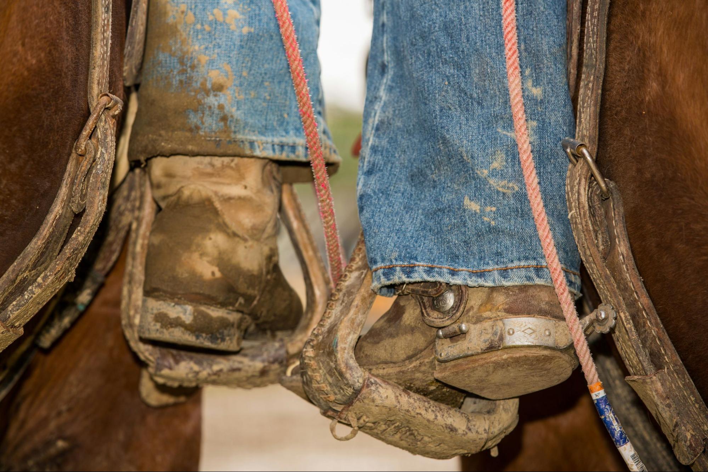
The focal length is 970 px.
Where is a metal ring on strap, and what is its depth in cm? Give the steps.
Location: (588, 157)
Endpoints: (566, 138), (609, 197)
Span in pixels = √((609 − 566)² + (197 − 138)²) = 73 px
True span ≈ 5.8 cm
Depth = focal length × true span / span in pixels = 970 × 5.8 / 73 = 77.1 cm
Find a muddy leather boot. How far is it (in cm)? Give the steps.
Location: (470, 342)
Endpoints: (357, 344), (570, 340)
Span in pixels = √((570 − 357)² + (344 − 340)²) = 213 px
True span ≈ 17.1 cm
Depth = focal length × true span / span in pixels = 970 × 17.1 / 213 = 77.9 cm
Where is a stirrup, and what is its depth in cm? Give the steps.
Location: (383, 396)
Endpoints: (315, 328), (479, 451)
Span in pixels = √((479 − 315)² + (451 − 328)²) = 205 px
True span ≈ 17.3 cm
Depth = focal length × true span / span in pixels = 970 × 17.3 / 205 = 81.9 cm
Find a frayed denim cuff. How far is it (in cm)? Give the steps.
Location: (466, 277)
Endpoints: (373, 275), (578, 277)
Span in pixels = √((578 − 373)² + (277 − 275)²) = 205 px
True span ≈ 16.5 cm
Depth = focal length × true span / span in pixels = 970 × 16.5 / 205 = 78.1 cm
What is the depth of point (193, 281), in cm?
87.4
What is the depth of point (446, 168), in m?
0.798
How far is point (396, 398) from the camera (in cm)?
80.1
